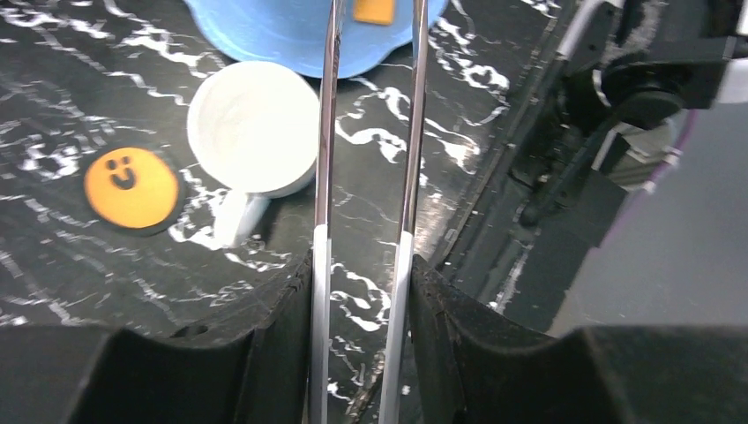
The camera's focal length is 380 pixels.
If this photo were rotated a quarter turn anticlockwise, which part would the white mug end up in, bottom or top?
bottom
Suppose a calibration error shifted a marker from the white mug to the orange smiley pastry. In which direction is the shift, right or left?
left
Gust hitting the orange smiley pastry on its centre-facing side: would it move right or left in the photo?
left
